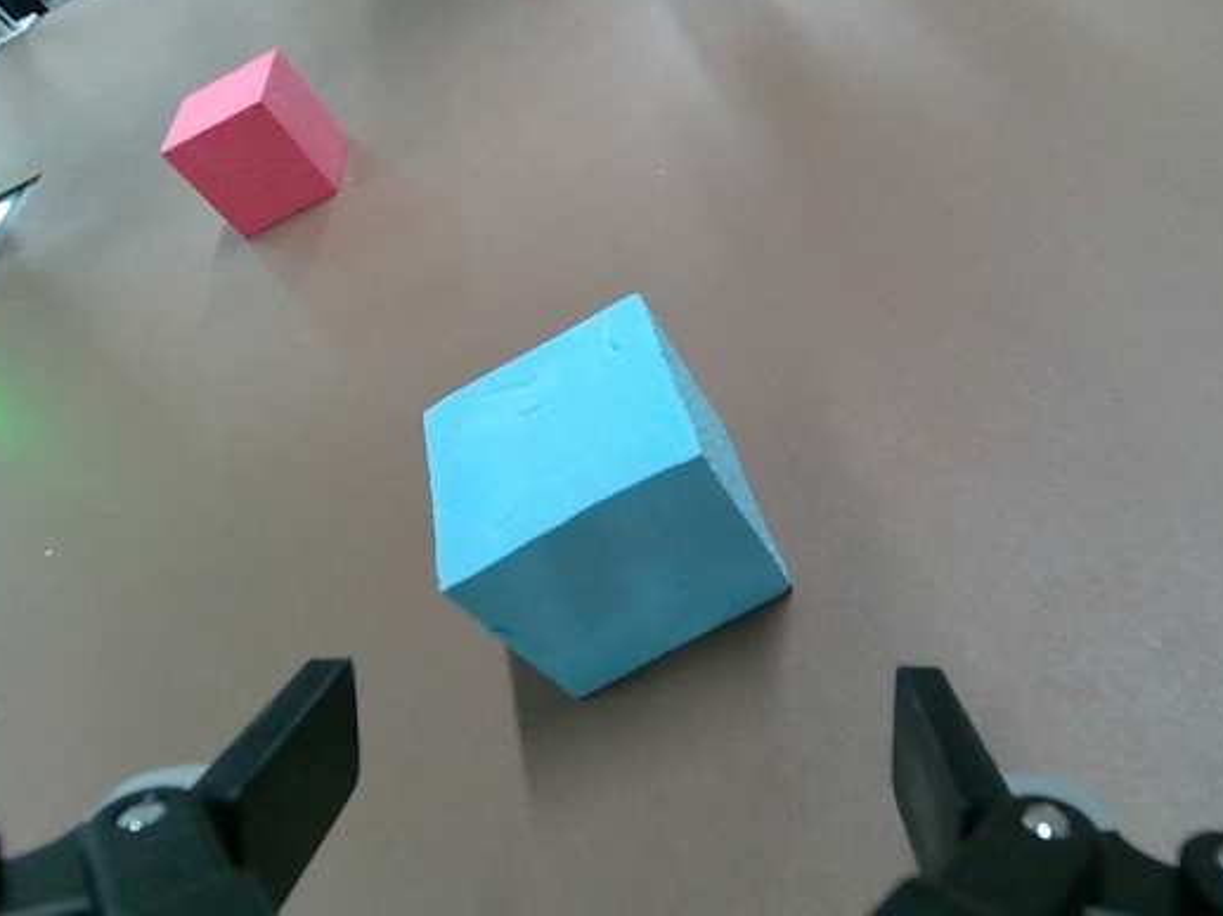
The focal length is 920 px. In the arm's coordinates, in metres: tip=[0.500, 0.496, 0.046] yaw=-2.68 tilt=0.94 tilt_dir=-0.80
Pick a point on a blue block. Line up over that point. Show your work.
Blue block: at (602, 531)
Spot straight below the gripper: (740, 779)
Gap right in the image ≈ -0.009 m
Gap up in the image ≈ 0.035 m
Image right, in the arm's axes = (cos(yaw), sin(yaw)) = (cos(-2.68), sin(-2.68)) = (-0.895, -0.445)
Image up, in the arm's axes = (-sin(yaw), cos(yaw)) = (0.445, -0.895)
Move = gap right × image right + gap up × image up = -0.009 × (-0.895, -0.445) + 0.035 × (0.445, -0.895) = (0.024, -0.027) m
New position = tip + move = (0.500, 0.496) + (0.024, -0.027) = (0.524, 0.469) m
Distance to move = √(0.024² + (-0.027)²) = 0.036 m
Lined up before moving (within 0.02 m)? 0.036 ≥ 0.02, so no
